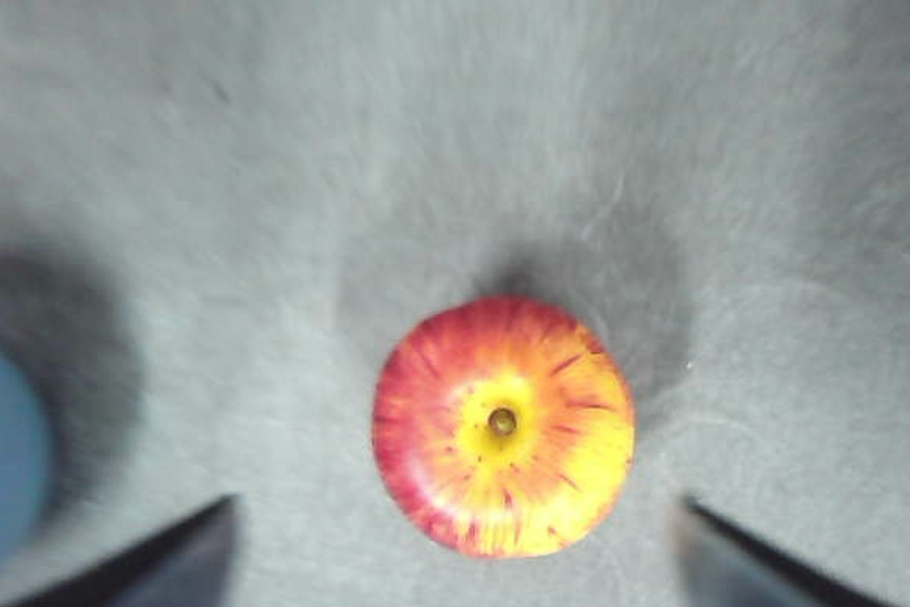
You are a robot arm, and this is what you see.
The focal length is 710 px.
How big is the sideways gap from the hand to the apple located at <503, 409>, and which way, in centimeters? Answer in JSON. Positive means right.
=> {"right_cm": 1.1}
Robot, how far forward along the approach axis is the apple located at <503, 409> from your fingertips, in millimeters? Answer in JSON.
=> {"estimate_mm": 49}
